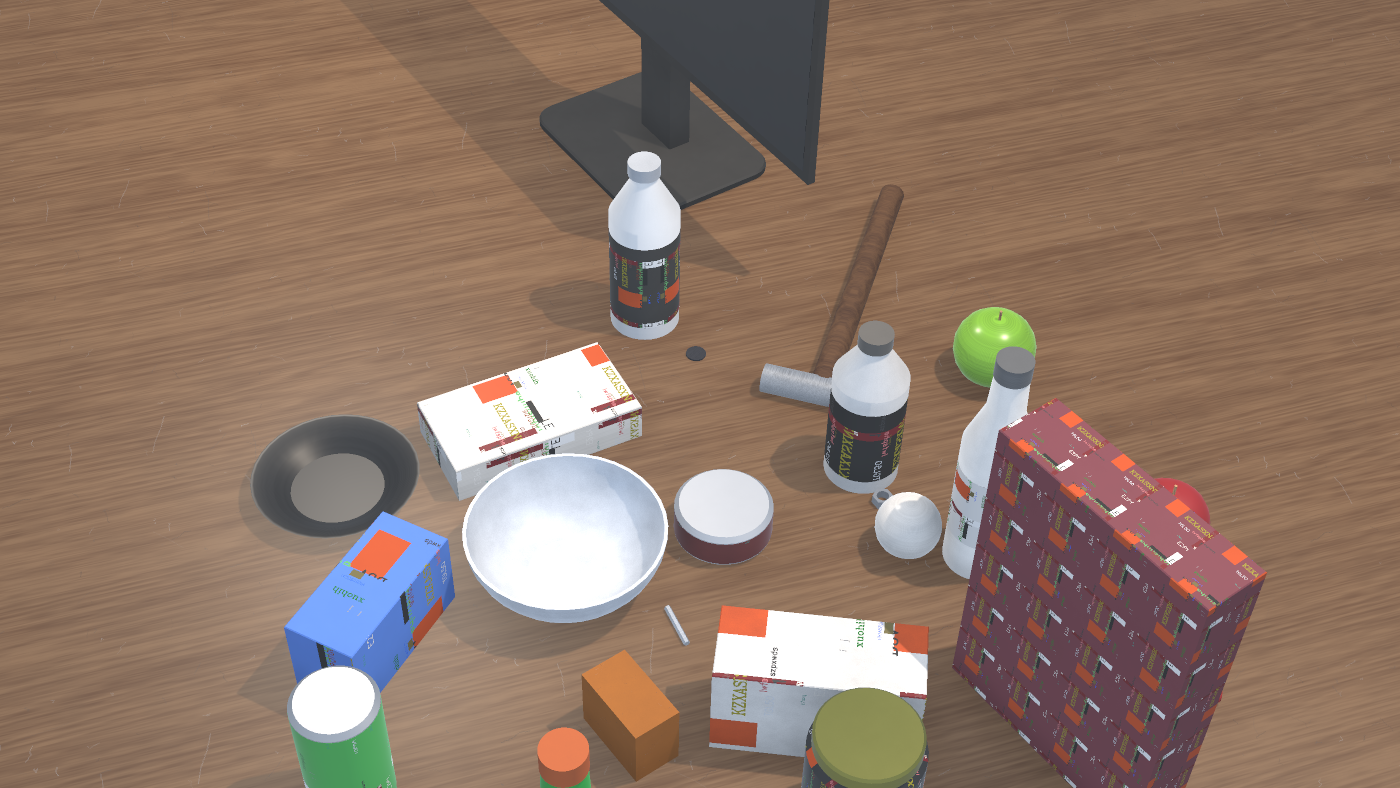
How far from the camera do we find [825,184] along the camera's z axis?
1899mm

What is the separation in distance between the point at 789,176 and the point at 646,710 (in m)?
0.73

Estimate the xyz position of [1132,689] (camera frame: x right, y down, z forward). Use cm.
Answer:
(30.2, 20.6, 126.0)

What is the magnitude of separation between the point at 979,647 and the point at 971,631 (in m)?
0.01

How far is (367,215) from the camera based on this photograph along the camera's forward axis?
184.9cm

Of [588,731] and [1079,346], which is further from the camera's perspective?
[1079,346]

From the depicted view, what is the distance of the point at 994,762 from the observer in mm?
1398

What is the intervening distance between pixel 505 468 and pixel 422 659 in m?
0.20

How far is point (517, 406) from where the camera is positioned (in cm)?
160.5

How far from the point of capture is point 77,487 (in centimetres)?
158.0

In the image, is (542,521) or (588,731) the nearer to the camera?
(588,731)

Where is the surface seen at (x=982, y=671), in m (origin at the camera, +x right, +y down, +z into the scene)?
(0.223, 0.219, 1.422)

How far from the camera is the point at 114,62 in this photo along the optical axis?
79.91 inches

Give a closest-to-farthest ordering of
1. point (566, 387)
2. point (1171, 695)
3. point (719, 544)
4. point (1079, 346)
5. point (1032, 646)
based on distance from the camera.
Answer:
1. point (1171, 695)
2. point (1032, 646)
3. point (719, 544)
4. point (566, 387)
5. point (1079, 346)

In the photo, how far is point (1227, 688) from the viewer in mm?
1451

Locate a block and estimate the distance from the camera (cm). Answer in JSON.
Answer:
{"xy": [630, 715], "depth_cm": 135.3}

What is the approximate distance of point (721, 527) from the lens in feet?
4.97

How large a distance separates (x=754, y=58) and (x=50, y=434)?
726mm

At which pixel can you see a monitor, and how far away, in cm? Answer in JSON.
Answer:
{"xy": [732, 68], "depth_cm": 171.9}
